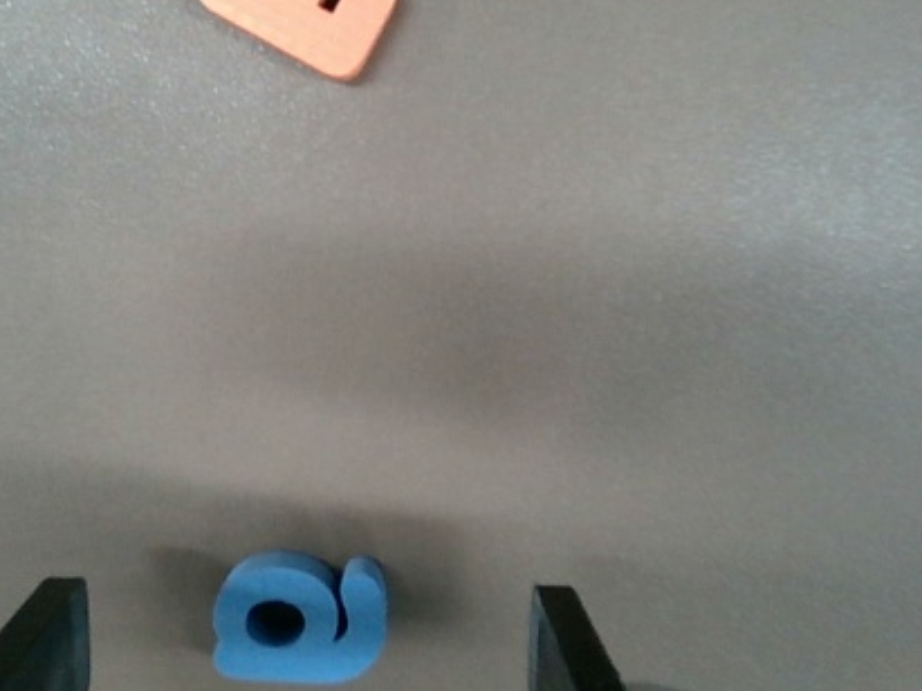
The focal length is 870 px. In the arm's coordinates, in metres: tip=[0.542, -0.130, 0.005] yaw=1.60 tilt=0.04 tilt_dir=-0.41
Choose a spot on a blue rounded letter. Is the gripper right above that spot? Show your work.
Blue rounded letter: at (297, 613)
Going straight down, the gripper lands at: (309, 636)
Gap right in the image ≈ -0.003 m
Gap up in the image ≈ 0.000 m
Image right, in the arm's axes = (cos(yaw), sin(yaw)) = (cos(1.60), sin(1.60)) = (-0.029, 1.000)
Image up, in the arm's axes = (-sin(yaw), cos(yaw)) = (-1.000, -0.029)
Move = gap right · image right + gap up · image up = -0.003 · (-0.029, 1.000) + 0.000 · (-1.000, -0.029) = (0.000, -0.003) m
New position = tip + move = (0.542, -0.130) + (0.000, -0.003) = (0.542, -0.133) m
Length of the move = √(0.000² + (-0.003)²) = 0.003 m
Lined up (within 0.02 m)? 0.003 < 0.02, so yes
